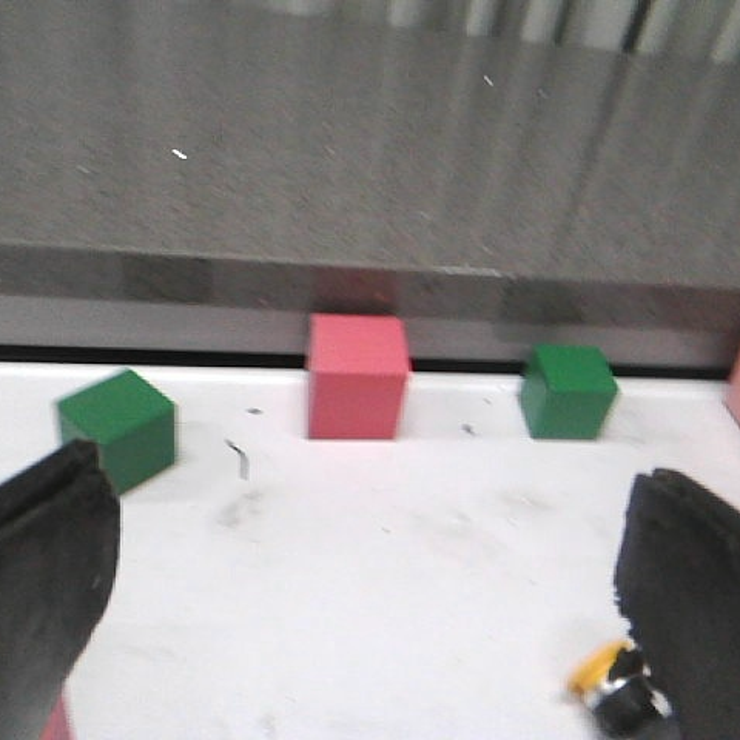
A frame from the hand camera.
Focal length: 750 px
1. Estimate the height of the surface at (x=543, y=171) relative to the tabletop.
It's 89 mm up.
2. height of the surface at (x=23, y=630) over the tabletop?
Its height is 275 mm.
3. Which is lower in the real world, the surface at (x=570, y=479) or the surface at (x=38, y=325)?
It's the surface at (x=570, y=479).
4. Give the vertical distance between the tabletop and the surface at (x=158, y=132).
It's 91 mm up.
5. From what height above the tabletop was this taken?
The camera is at 352 mm.
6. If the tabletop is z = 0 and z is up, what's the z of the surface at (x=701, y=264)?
It's 90 mm up.
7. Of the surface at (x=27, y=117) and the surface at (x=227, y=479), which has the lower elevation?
The surface at (x=227, y=479) is lower.
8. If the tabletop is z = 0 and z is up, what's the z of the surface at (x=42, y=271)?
Its height is 71 mm.
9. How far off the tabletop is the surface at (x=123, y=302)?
Its height is 50 mm.
